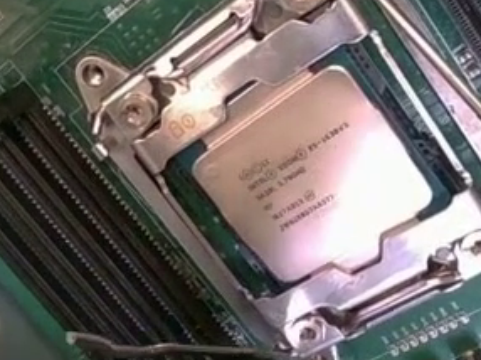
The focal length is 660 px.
Not the length, the width: how wide is the cpu seen at (320, 190)? I need it in metres. Tell me briefly. Answer: Best guess: 0.042 m.
Please tell me the depth of the cpu seen at (320, 190) as seen from the camera. I need it in metres. Tell me briefly. Answer: Its depth is about 0.147 m.
